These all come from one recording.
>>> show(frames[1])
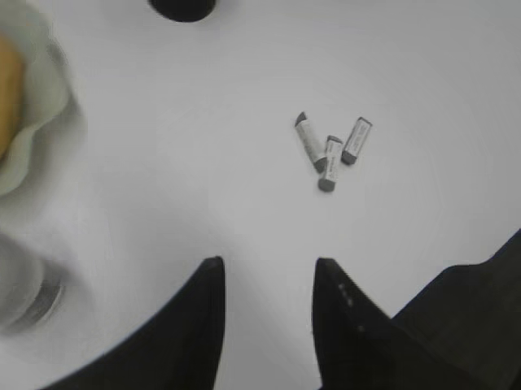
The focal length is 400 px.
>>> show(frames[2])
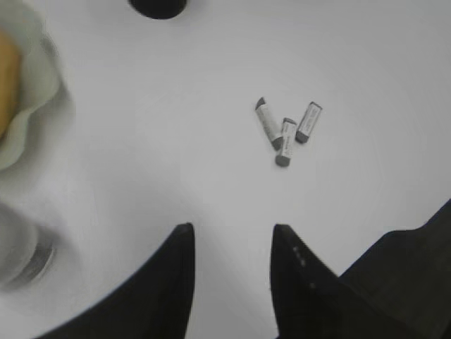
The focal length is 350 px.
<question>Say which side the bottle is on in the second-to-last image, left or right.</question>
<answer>left</answer>
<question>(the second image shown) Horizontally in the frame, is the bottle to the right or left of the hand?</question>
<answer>left</answer>
